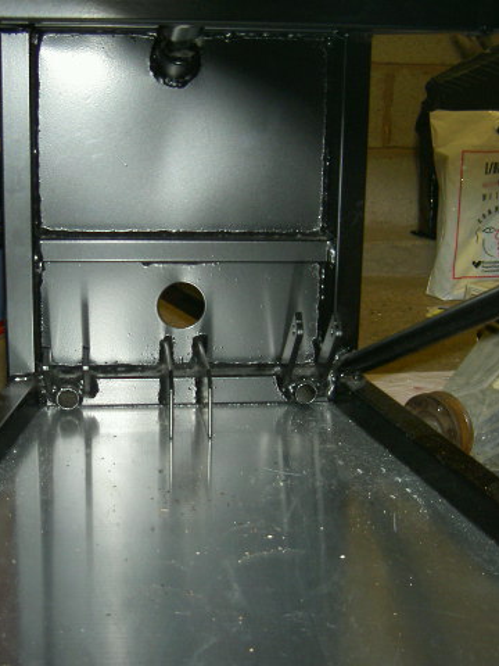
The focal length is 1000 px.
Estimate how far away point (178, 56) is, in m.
0.795
